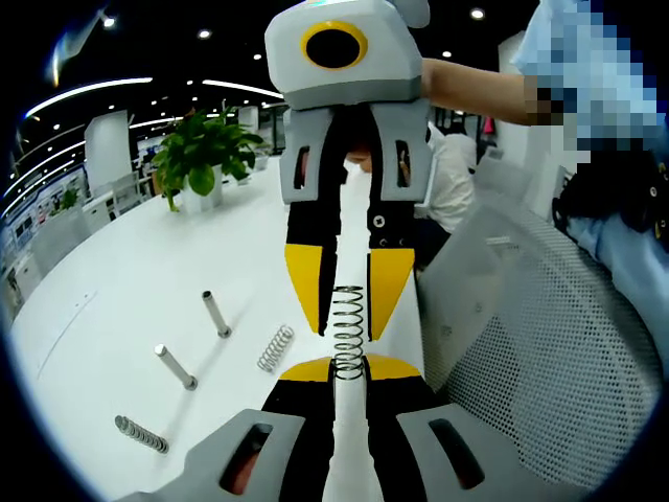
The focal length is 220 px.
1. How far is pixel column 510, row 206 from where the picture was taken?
19.0 centimeters
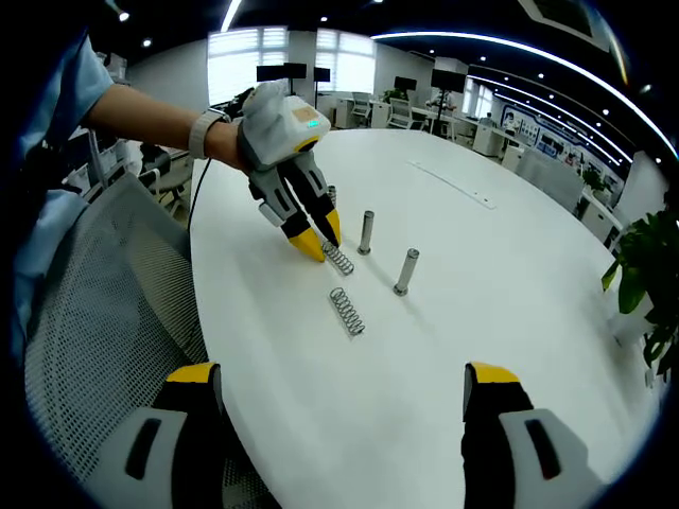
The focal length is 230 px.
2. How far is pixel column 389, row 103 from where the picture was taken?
304.8 centimeters
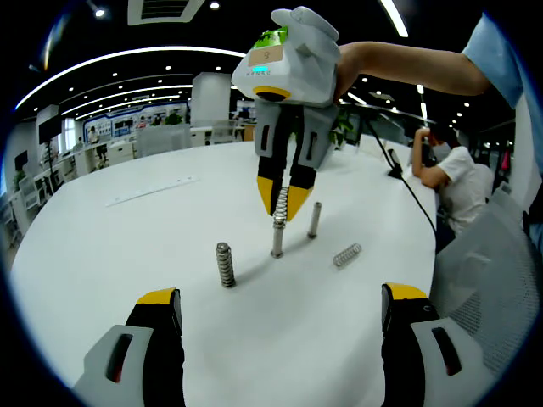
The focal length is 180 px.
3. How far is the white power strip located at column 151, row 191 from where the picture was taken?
39.7 centimeters
